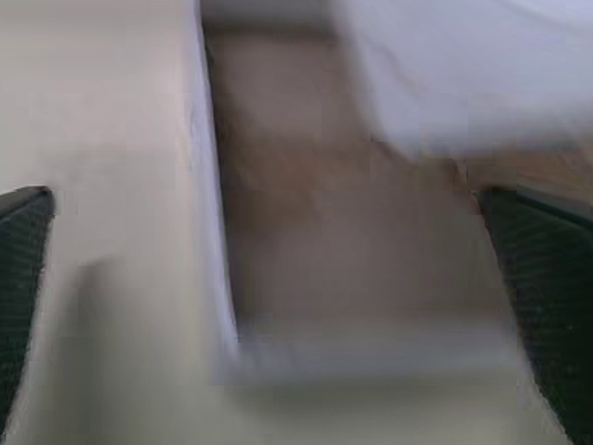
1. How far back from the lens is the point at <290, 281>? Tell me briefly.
Roughly 12.3 cm.
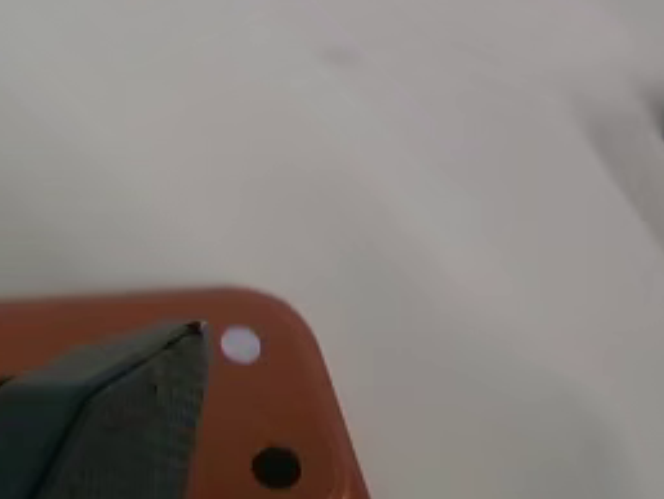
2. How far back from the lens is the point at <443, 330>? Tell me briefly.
Roughly 17.3 cm.
